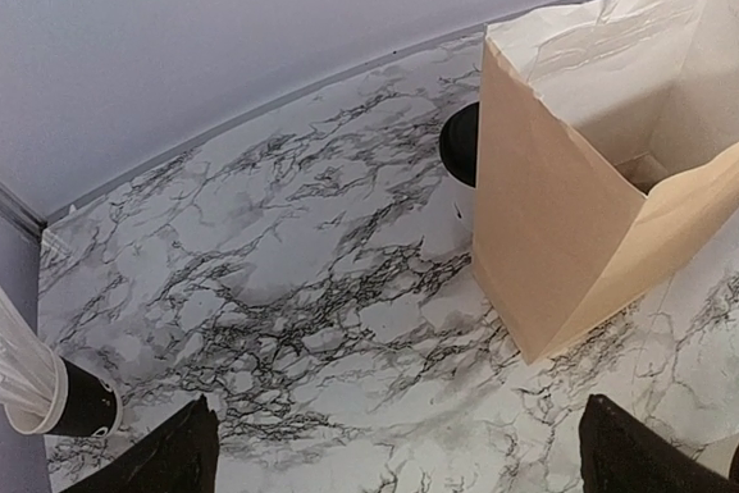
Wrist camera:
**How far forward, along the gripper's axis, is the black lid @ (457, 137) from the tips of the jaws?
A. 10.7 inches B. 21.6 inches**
A. 10.7 inches

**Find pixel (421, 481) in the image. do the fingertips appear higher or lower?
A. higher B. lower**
A. higher

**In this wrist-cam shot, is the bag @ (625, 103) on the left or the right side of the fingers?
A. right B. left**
A. right

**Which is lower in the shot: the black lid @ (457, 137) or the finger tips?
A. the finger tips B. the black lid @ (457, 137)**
A. the finger tips

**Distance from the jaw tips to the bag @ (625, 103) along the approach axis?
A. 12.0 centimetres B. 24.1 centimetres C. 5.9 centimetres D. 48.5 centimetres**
B. 24.1 centimetres

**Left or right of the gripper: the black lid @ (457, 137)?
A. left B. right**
B. right

